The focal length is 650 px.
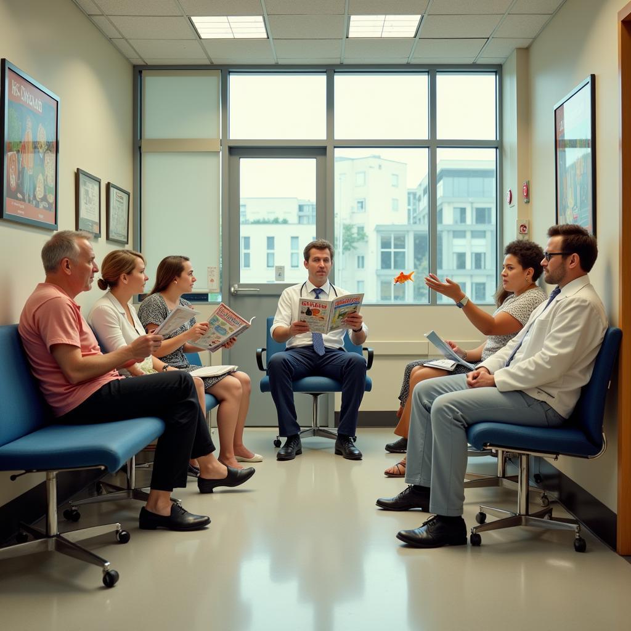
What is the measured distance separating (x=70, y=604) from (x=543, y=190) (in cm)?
375

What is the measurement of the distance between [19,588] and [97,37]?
3.69 meters

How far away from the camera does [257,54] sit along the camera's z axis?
17.0 ft

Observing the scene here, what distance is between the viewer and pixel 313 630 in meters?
2.04

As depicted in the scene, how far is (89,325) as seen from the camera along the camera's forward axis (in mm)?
3311

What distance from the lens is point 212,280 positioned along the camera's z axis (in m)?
5.50

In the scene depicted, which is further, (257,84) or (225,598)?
(257,84)

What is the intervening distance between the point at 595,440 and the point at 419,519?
36.0 inches

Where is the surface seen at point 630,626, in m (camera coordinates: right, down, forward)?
(1.00, 0.98, 2.06)

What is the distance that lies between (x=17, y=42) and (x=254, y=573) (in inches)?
107

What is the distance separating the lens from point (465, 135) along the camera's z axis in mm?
5531

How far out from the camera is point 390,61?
5.36m

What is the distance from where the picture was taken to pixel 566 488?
3377mm

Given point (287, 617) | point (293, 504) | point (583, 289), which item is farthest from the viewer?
point (293, 504)

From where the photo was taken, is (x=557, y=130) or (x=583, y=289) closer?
(x=583, y=289)

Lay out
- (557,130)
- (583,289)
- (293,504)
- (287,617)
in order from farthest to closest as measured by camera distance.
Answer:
(557,130) > (293,504) > (583,289) > (287,617)

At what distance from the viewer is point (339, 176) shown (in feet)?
18.3

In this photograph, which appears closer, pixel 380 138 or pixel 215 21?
pixel 215 21

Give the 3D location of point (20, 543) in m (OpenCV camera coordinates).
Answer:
(-1.16, 0.89, 2.56)

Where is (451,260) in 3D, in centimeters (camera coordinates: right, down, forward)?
(116, -47, 557)

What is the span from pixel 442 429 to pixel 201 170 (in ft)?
11.6

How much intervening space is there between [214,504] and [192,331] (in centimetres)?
97

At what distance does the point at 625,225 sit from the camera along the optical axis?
2686 millimetres
